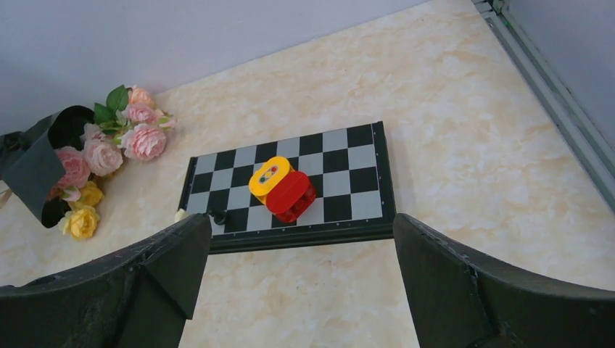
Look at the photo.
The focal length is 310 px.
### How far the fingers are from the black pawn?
12.1 in

